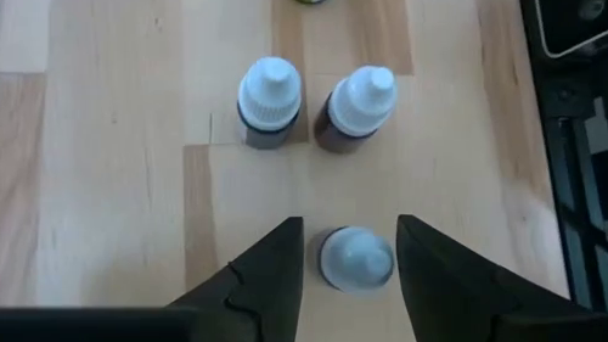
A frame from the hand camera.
When you look at this photo, can you tell me which of the two, point (517, 68) or point (330, 256), is positioned farther away from the camera that took it?
Point (517, 68) sits farther back.

Length of the straight line joining point (105, 306) and point (193, 32)?
I get 0.097 m.

Under 0.19 m from the camera, point (193, 32)? Write 1 for yes and 0 for no.
1

Determine the distance from point (586, 65) to point (517, 68).
About 0.025 m, straight-line.

From this vantage point, how far off is point (586, 65)?
I'd say 0.144 m.

how far away is point (193, 101) from the camera in this shot
I'd estimate 0.139 m.

